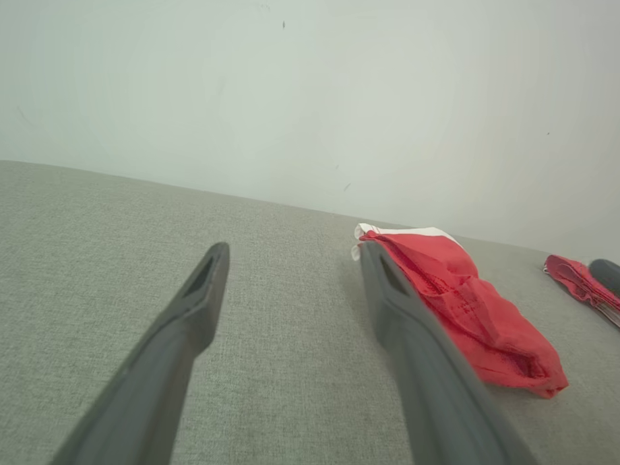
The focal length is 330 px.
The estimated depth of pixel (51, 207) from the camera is thirty-three centimetres.
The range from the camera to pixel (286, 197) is sixty-seven centimetres.
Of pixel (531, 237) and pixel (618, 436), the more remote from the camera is pixel (531, 237).
